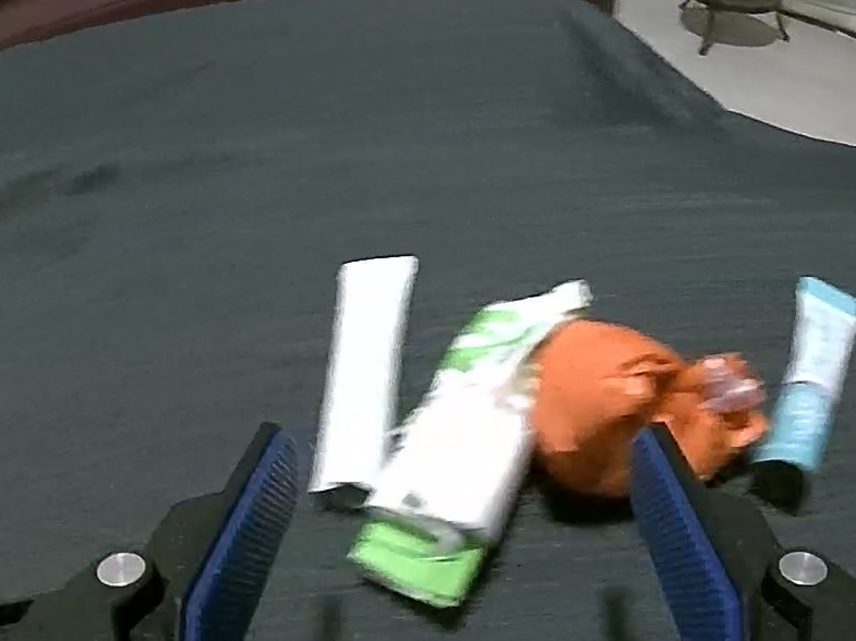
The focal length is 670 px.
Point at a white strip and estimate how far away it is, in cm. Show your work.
Position in the image: (363, 379)
Opposite edges: (327, 369), (399, 379)
Size in the image = sqrt((399 - 327)**2 + (379 - 369)**2) = 73 px
True size ~ 2.1 cm
Depth = focal length * true size / size in the image = 670 * 2.1 / 73 = 19.3 cm
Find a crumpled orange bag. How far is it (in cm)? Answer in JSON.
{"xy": [600, 411], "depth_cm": 14.5}
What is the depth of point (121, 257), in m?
0.236
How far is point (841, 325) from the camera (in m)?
0.194
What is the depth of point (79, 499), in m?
0.162
